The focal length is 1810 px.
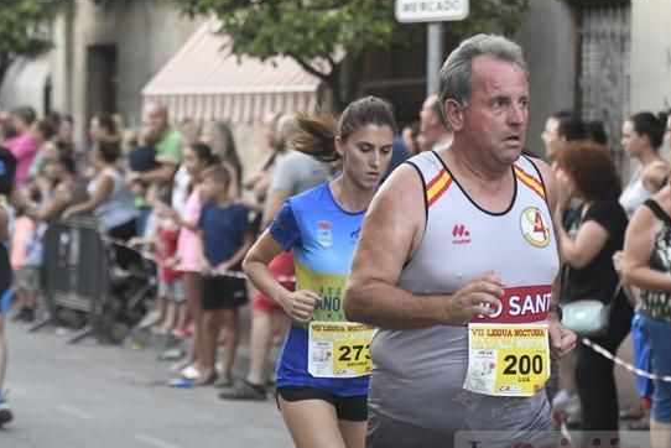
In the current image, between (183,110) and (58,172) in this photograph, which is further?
(183,110)

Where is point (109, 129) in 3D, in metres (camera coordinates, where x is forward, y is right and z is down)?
(18.25, -2.29, -0.96)

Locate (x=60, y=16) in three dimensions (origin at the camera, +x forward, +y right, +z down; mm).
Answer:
(29933, -4574, -3443)

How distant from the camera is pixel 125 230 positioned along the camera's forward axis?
703 inches

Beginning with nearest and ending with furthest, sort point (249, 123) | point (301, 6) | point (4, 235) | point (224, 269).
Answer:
point (4, 235) < point (224, 269) < point (301, 6) < point (249, 123)

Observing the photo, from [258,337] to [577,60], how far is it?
17.4ft

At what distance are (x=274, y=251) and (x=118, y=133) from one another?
11.6 m

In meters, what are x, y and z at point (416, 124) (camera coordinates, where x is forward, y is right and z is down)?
(15.53, 0.70, -0.86)

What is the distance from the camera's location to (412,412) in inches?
203

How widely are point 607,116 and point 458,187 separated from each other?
37.8 feet

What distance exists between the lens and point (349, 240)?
7.09 metres

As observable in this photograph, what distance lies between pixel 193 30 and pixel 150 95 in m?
2.59

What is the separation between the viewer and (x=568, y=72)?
16.9 m

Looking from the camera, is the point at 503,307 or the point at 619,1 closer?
the point at 503,307

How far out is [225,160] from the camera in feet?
53.8

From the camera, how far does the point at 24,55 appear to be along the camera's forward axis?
2875 cm

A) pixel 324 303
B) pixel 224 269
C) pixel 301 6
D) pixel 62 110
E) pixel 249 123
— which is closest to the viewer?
pixel 324 303

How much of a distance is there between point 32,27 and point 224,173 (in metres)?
15.8

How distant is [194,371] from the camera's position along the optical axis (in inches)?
560

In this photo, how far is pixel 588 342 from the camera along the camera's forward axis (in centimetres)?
1014

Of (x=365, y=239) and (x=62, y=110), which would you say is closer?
(x=365, y=239)

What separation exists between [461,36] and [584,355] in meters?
7.27

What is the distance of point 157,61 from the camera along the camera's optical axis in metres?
27.0
